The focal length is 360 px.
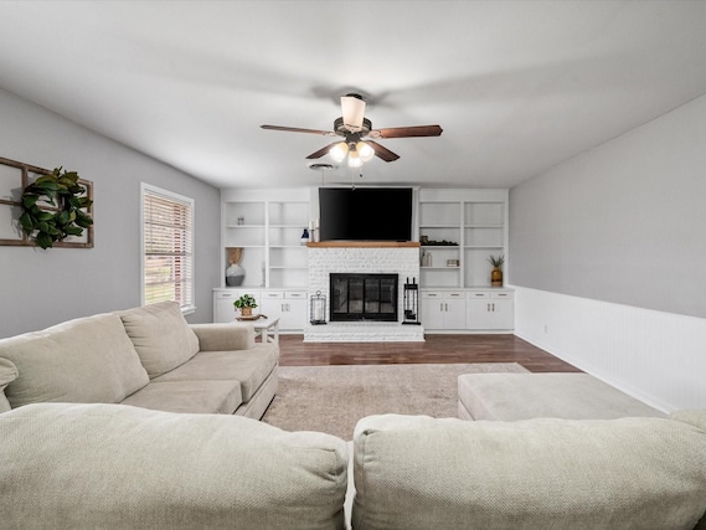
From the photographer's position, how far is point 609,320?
3803mm

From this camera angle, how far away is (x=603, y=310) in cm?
390

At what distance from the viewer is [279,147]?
4015 millimetres

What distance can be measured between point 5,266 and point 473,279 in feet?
21.2

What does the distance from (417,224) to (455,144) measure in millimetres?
2548

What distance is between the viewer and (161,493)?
587 mm

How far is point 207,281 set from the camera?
5968mm

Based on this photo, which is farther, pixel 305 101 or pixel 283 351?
pixel 283 351

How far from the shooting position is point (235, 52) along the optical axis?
2142 mm

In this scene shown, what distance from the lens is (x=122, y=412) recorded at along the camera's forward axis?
0.72 metres

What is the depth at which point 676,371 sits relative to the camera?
2965 millimetres

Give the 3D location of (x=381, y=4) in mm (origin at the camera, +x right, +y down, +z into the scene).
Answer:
(139, -1279, 1764)

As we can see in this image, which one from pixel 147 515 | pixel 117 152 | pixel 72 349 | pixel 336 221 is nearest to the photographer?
pixel 147 515

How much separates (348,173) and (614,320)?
12.3 feet

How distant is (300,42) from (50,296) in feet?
9.18

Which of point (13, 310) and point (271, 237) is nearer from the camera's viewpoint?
point (13, 310)

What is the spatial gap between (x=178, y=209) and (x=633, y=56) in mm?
5139

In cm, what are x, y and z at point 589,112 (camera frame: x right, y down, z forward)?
(200, -129, 309)

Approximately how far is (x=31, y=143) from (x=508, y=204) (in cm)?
659

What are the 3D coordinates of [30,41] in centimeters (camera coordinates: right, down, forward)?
(-183, -127, 198)

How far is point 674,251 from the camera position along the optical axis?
305 centimetres

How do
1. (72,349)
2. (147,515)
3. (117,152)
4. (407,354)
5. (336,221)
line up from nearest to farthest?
(147,515), (72,349), (117,152), (407,354), (336,221)

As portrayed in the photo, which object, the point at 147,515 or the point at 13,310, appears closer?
the point at 147,515
